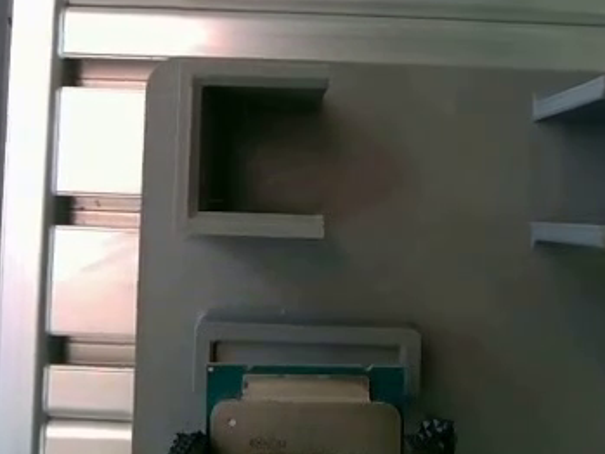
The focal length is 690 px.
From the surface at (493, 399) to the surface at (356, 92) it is 9.3 cm.
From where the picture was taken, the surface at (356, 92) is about 19.0 cm away.
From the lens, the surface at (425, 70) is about 19.1 cm away.
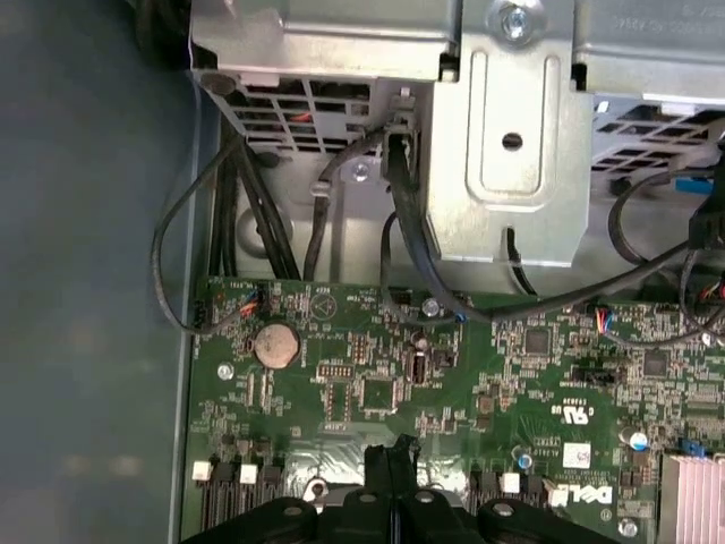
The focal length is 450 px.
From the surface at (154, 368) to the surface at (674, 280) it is 23.7 cm.
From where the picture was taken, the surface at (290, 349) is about 20.6 cm away.
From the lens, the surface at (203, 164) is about 20.6 cm away.
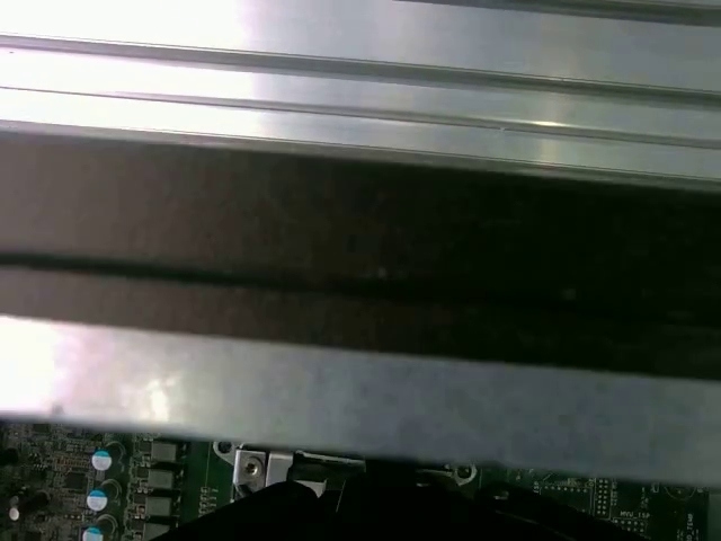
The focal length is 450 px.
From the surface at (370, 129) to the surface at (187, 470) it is 16.5 cm.
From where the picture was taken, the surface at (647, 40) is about 20.1 cm away.
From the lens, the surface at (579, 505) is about 17.5 cm away.
